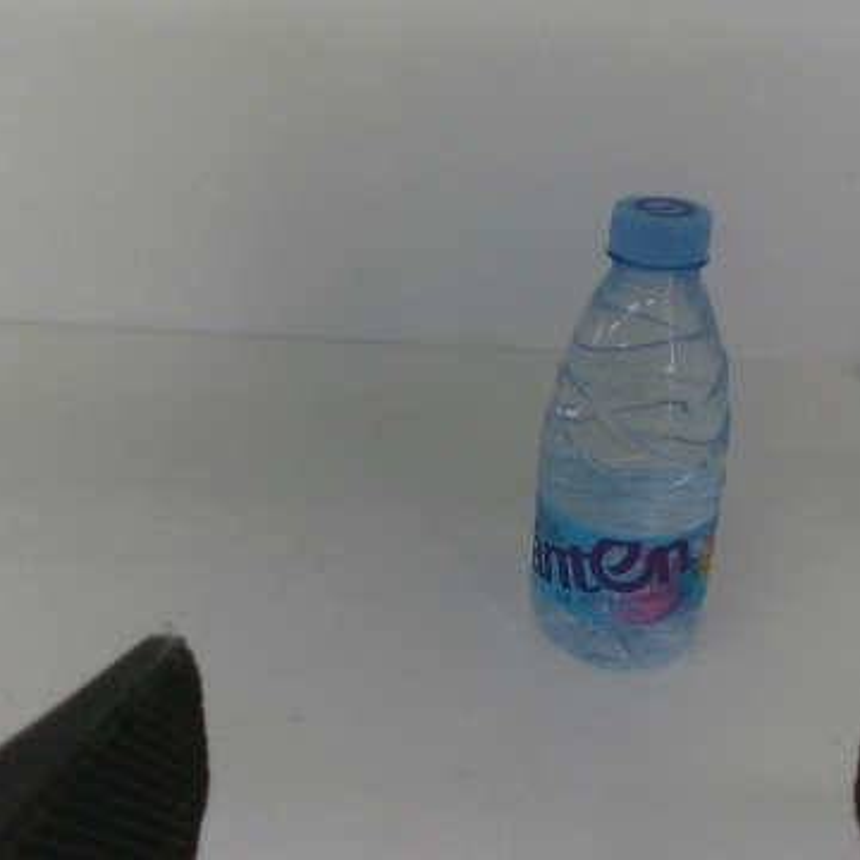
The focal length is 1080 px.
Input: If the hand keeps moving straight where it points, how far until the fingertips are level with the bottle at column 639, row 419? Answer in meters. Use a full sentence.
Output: Along where the gripper points, the separation between its tips and the bottle at column 639, row 419 is 0.232 m.
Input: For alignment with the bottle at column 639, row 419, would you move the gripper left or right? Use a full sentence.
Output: In this image, the bottle at column 639, row 419 sits on the gripper's right.
